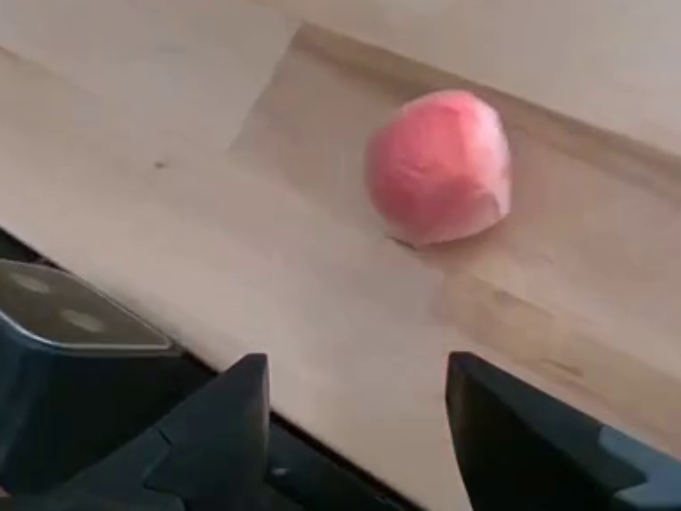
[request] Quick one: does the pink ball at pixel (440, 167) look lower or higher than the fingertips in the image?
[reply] Higher
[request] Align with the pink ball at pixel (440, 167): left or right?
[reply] Right
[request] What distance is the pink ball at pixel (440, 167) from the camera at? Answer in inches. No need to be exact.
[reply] Roughly 4 in
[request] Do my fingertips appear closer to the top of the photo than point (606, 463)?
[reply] Yes
